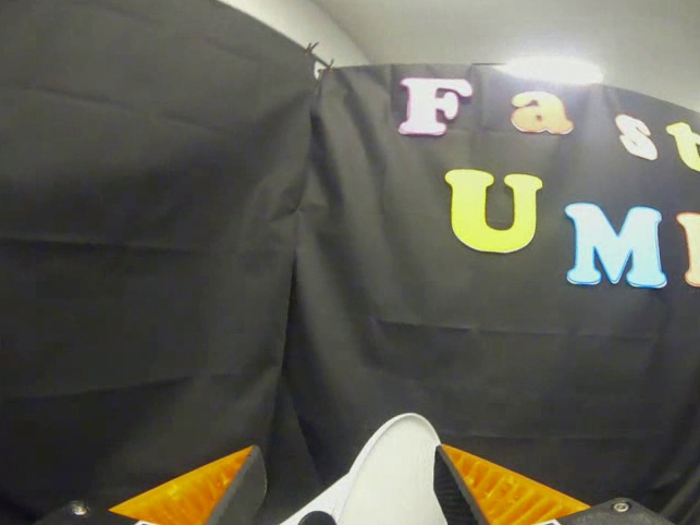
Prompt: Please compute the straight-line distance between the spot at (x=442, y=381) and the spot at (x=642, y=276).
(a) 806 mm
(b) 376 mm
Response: (a) 806 mm

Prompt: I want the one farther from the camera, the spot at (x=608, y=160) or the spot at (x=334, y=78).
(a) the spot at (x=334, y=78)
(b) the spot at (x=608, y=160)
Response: (a) the spot at (x=334, y=78)

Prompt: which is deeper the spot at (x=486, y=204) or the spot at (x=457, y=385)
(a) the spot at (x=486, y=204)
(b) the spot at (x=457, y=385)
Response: (a) the spot at (x=486, y=204)

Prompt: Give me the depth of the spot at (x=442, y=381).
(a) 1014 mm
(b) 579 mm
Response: (a) 1014 mm

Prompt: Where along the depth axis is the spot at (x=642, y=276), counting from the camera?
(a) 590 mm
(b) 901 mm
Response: (b) 901 mm

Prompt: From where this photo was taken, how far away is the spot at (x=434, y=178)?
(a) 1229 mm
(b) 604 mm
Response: (a) 1229 mm

